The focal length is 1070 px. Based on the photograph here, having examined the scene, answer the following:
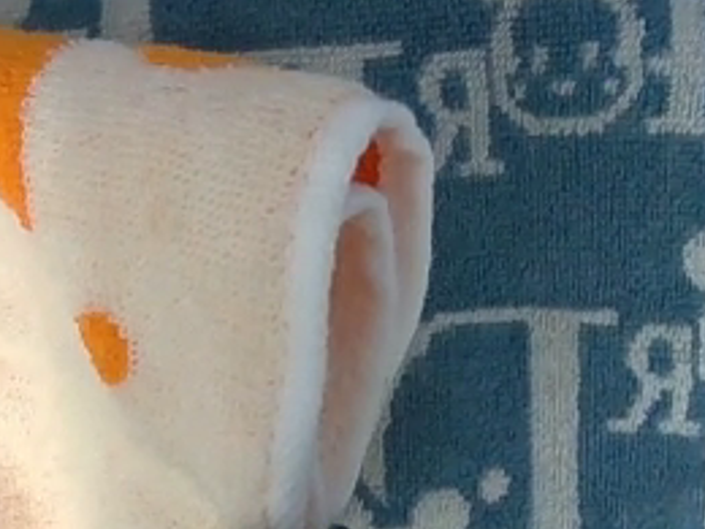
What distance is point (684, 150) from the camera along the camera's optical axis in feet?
0.62

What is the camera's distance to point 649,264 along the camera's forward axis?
0.20m

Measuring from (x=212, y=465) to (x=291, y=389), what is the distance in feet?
0.06

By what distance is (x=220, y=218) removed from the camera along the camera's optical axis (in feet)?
0.41

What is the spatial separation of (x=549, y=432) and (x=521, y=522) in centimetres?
2.0

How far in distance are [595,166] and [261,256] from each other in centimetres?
9.4

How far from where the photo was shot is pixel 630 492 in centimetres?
21.5

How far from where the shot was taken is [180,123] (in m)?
0.13

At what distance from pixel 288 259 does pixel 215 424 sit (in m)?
0.03

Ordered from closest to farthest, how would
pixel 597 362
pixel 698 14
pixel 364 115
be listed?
pixel 364 115 → pixel 698 14 → pixel 597 362

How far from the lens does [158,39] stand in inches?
7.63

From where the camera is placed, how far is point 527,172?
200 mm

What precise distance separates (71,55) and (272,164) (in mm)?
43

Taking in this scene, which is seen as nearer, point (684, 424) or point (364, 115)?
point (364, 115)

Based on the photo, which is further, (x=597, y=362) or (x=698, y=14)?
(x=597, y=362)

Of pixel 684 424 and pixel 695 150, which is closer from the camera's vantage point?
pixel 695 150

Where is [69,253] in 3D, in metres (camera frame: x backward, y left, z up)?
(-0.144, 0.038, 0.001)

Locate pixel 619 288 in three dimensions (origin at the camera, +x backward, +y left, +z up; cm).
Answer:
(-20.5, -5.1, -0.5)

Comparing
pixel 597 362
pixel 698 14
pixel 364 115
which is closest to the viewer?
pixel 364 115

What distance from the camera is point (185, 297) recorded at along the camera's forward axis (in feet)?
0.43

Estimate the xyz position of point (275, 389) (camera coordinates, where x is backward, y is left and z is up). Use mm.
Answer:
(-123, 9, -15)

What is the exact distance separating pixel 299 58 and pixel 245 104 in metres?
0.07

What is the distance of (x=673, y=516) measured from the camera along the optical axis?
0.21m
